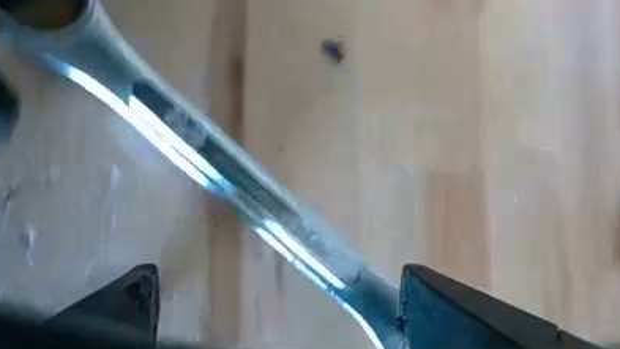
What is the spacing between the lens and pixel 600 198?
0.216m

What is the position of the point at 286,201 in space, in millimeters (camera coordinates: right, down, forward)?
(-6, 7, 127)

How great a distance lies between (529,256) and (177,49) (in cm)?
13.8

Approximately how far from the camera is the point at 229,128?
12.4 cm

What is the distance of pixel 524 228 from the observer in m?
0.186

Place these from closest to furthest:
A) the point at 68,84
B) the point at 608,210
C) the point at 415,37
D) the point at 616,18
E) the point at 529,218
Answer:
the point at 68,84 < the point at 415,37 < the point at 529,218 < the point at 608,210 < the point at 616,18

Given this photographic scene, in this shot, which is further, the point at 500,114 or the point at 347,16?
the point at 500,114

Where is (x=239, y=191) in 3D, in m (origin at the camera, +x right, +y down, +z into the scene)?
(-0.017, 0.004, 0.119)

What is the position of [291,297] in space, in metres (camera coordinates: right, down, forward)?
(-0.005, 0.031, 0.128)

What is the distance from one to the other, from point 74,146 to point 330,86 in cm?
7.1

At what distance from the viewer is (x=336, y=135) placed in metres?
0.143

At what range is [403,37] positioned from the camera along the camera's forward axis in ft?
0.537

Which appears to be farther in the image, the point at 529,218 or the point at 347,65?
the point at 529,218

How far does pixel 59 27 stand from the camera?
0.102 m

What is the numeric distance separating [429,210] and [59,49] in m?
0.112

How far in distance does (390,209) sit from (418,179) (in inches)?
0.59

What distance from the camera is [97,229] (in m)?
0.102

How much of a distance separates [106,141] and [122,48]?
2.1 cm

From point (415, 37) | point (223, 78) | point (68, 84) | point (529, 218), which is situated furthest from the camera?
point (529, 218)

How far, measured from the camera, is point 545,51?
207mm

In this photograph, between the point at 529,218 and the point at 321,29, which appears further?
the point at 529,218

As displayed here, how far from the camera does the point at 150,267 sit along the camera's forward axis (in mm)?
101

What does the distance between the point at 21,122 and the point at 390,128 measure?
10.0 centimetres
